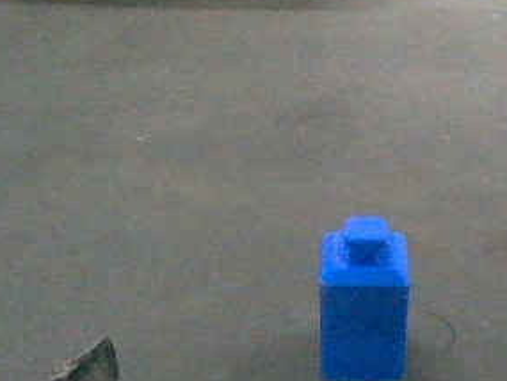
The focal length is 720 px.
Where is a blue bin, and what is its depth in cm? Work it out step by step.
Pixel: (365, 285)
Edges: (321, 300), (408, 300)
Size in pixels = 408 − 321 = 87 px
Real size ≈ 4.4 cm
Depth = focal length × real size / size in pixels = 720 × 4.4 / 87 = 36.4 cm
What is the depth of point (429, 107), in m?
0.737
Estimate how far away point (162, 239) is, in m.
0.521
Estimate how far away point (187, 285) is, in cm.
47.4
